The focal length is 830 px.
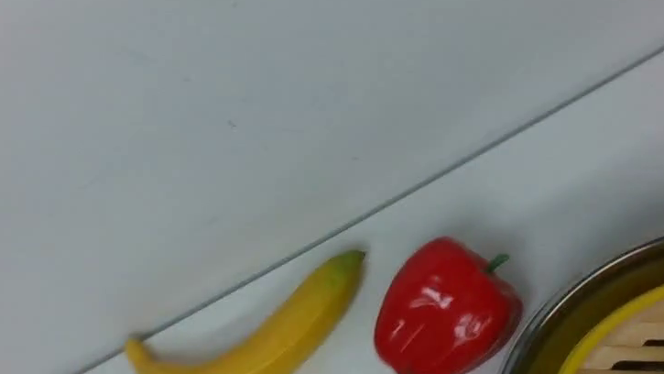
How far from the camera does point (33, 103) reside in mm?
367

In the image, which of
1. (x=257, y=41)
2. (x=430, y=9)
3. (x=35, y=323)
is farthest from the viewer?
(x=35, y=323)

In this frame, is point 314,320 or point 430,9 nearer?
point 430,9

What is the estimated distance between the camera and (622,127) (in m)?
0.567

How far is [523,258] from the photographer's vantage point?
54.6 cm

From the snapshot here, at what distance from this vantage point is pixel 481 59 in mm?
493

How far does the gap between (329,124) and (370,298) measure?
0.141 meters

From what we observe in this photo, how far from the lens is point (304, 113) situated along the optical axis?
0.462 meters

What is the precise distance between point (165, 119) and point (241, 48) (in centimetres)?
5.5

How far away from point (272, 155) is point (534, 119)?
0.205 meters

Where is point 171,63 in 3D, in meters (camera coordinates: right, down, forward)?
(-0.074, -0.057, 0.384)

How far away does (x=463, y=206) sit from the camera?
57.1 cm

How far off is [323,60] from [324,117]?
0.163 ft

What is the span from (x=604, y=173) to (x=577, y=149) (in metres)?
0.025

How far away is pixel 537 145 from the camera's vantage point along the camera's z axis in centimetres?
57.8

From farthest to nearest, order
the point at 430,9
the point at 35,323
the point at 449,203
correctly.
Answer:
the point at 449,203, the point at 35,323, the point at 430,9

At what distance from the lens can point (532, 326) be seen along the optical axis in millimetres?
453

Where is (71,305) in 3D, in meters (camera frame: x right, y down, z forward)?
(-0.169, 0.077, 0.528)

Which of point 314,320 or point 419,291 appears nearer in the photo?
point 419,291

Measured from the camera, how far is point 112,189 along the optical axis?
443 mm

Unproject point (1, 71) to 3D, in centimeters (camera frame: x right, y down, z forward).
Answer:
(-13.9, -4.8, 34.6)

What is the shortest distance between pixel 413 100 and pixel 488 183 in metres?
0.107

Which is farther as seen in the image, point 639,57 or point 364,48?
point 639,57
